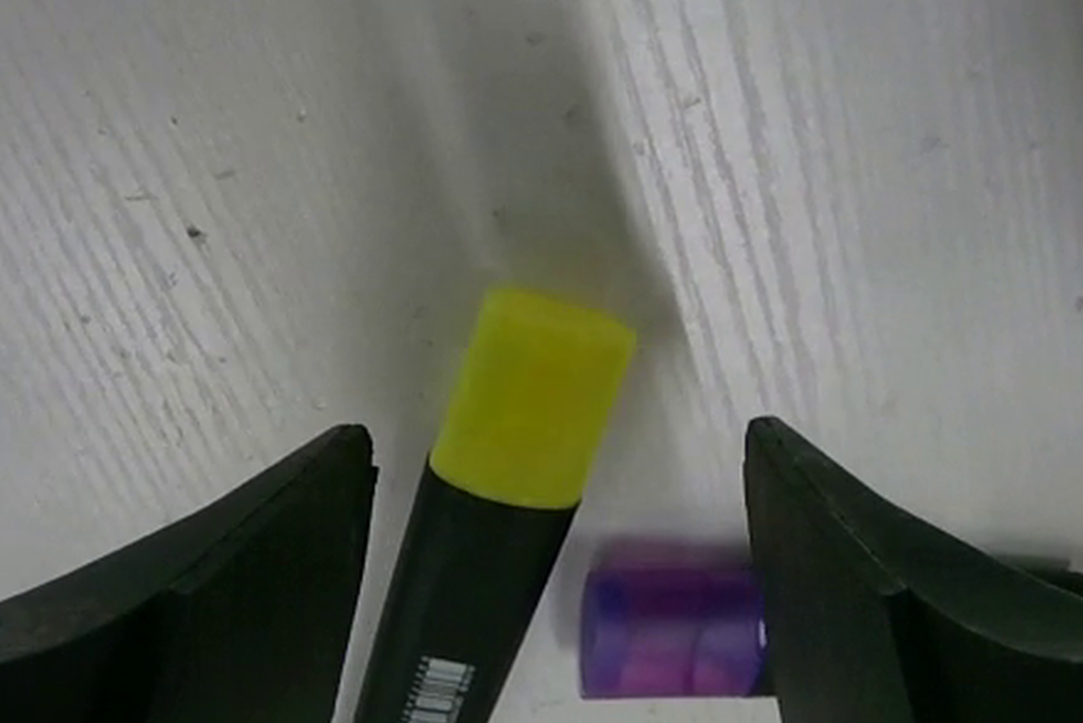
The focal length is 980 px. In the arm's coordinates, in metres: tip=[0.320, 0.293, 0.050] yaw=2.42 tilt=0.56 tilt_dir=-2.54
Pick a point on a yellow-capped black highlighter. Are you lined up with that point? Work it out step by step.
Yellow-capped black highlighter: at (546, 363)
Where the gripper would land: (552, 420)
Error right in the picture ≈ -0.001 m
Error up in the picture ≈ 0.010 m
Picture right, in the arm's axes = (cos(yaw), sin(yaw)) = (cos(2.42), sin(2.42)) = (-0.751, 0.661)
Picture up, in the arm's axes = (-sin(yaw), cos(yaw)) = (-0.661, -0.751)
Move = error right · picture right + error up · picture up = -0.001 · (-0.751, 0.661) + 0.010 · (-0.661, -0.751) = (-0.006, -0.008) m
New position = tip + move = (0.320, 0.293) + (-0.006, -0.008) = (0.314, 0.285) m
Distance to move = √((-0.006)² + (-0.008)²) = 0.010 m
Lined up (within 0.02 m)? 0.010 < 0.02, so yes
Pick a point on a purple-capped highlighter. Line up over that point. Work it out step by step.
Purple-capped highlighter: at (667, 630)
Where the gripper would land: (552, 420)
Error right in the picture ≈ 0.019 m
Error up in the picture ≈ -0.044 m
Picture right, in the arm's axes = (cos(yaw), sin(yaw)) = (cos(2.42), sin(2.42)) = (-0.751, 0.661)
Picture up, in the arm's axes = (-sin(yaw), cos(yaw)) = (-0.661, -0.751)
Move = error right · picture right + error up · picture up = 0.019 · (-0.751, 0.661) + (-0.044) · (-0.661, -0.751) = (0.015, 0.046) m
New position = tip + move = (0.320, 0.293) + (0.015, 0.046) = (0.335, 0.339) m
Distance to move = √(0.015² + 0.046²) = 0.048 m
Already lined up (within 0.02 m)? 0.048 ≥ 0.02, so no
